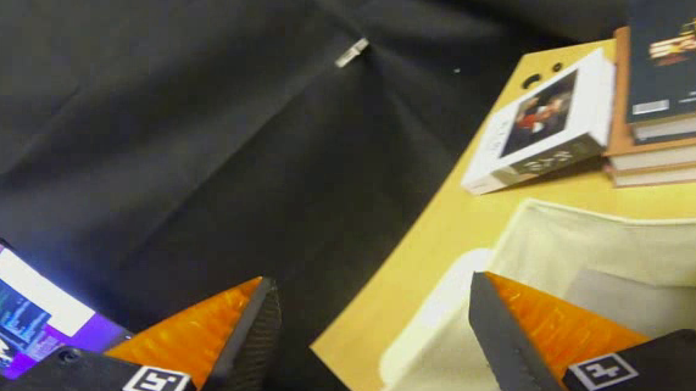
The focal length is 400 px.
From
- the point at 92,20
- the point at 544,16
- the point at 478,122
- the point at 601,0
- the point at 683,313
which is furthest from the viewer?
the point at 478,122

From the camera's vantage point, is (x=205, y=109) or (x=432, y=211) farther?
(x=205, y=109)

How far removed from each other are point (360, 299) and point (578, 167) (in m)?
0.39

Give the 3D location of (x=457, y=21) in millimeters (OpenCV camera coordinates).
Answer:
(253, -452, 810)

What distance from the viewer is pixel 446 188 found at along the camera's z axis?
67.1 cm

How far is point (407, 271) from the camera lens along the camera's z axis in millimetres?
592

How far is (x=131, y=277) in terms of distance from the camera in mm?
827

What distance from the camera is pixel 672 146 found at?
0.975 feet

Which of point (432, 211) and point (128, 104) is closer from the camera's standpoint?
point (432, 211)

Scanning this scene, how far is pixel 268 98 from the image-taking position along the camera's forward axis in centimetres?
92.7

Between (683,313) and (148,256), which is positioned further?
(148,256)

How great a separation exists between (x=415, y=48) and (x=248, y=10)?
44.9 cm

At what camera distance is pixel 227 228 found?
911 mm

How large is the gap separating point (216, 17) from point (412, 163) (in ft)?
2.24

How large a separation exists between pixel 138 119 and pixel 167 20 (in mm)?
293

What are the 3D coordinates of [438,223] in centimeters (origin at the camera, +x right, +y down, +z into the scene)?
(14.0, 5.4, 62.0)

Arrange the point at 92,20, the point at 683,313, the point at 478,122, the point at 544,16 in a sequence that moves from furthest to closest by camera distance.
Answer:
1. the point at 478,122
2. the point at 92,20
3. the point at 544,16
4. the point at 683,313

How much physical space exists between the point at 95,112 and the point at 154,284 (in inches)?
18.54

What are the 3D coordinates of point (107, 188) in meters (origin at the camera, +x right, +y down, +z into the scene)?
(-0.545, 0.008, 0.799)

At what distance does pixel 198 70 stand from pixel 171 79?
71mm

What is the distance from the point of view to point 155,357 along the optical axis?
9.0 centimetres

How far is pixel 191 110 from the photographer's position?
0.86 meters

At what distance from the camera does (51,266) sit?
0.75 meters
